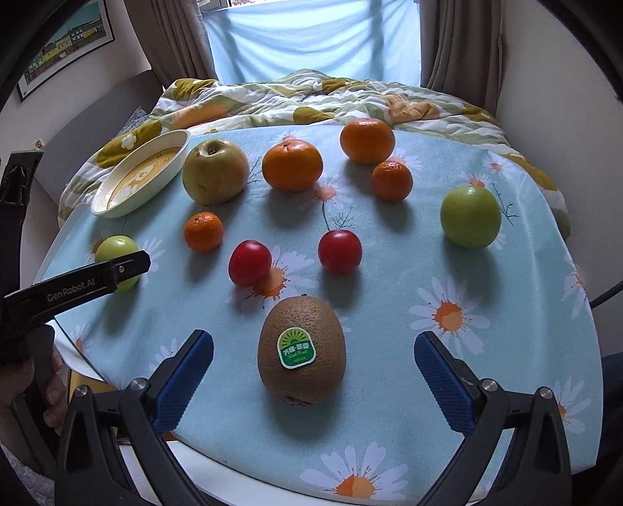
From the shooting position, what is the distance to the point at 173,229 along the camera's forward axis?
0.745 feet

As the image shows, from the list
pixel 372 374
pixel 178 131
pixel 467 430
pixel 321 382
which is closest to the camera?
pixel 467 430

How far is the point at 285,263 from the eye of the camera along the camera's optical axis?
185 millimetres

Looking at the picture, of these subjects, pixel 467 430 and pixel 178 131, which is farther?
pixel 178 131

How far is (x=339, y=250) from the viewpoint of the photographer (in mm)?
156

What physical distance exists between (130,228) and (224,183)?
0.533 ft

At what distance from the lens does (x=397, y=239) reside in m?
0.185

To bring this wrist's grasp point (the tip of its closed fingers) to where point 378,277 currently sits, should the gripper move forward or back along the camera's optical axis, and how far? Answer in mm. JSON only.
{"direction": "forward", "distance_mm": 40}

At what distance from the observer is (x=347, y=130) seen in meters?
0.217

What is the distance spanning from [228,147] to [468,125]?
84.0 centimetres

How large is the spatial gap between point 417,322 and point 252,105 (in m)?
0.991

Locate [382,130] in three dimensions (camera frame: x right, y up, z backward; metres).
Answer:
(0.071, 0.136, -0.205)

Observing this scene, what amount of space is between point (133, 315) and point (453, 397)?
244mm

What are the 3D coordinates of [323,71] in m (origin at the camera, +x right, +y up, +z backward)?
(0.069, 1.189, -1.103)

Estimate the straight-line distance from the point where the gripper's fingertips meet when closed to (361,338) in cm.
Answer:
3.7

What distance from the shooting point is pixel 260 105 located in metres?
0.782

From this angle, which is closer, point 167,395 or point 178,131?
point 167,395

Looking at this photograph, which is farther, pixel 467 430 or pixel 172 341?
pixel 172 341

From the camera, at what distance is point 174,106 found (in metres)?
0.825

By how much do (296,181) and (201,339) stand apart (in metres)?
0.156

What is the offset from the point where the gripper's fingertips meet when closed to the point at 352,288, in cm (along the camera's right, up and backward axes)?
(2.7, 2.1, -3.8)

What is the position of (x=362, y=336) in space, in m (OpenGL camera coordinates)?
(0.032, -0.045, -0.148)

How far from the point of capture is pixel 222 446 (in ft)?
0.372

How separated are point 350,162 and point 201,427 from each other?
0.283 metres

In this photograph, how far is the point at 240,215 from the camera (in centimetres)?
22.2

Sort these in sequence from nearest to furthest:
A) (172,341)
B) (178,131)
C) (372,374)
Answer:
(372,374) < (172,341) < (178,131)

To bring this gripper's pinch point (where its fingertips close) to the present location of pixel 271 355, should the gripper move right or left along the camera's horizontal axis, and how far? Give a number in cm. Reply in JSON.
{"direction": "left", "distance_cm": 2.2}
